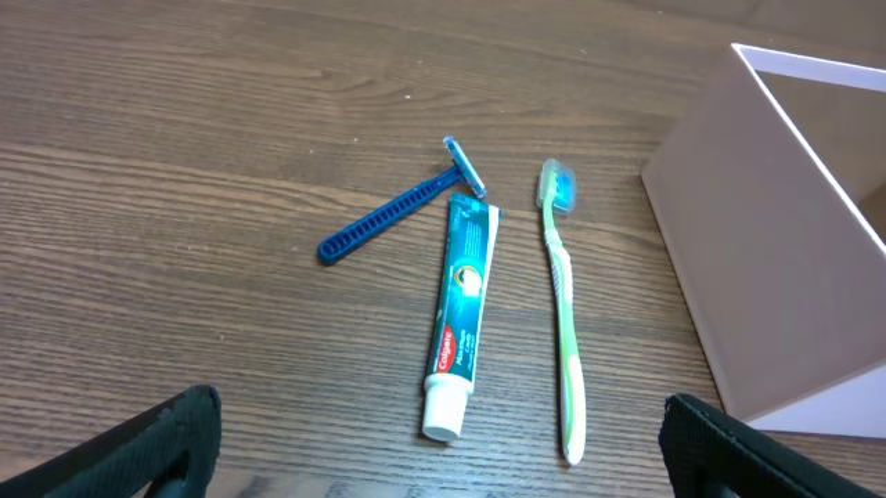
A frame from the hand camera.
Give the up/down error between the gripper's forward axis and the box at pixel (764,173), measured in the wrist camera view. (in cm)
1.0 cm up
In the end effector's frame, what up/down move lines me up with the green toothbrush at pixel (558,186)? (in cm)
2.1 cm down
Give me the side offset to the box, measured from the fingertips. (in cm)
15.9 cm to the right
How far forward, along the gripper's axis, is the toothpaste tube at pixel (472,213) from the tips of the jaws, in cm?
about 17.8 cm
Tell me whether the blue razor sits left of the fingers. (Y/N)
Y
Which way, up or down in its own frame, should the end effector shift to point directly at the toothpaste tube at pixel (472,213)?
down
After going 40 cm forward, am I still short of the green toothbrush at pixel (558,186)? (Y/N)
N
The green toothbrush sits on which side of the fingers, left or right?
right
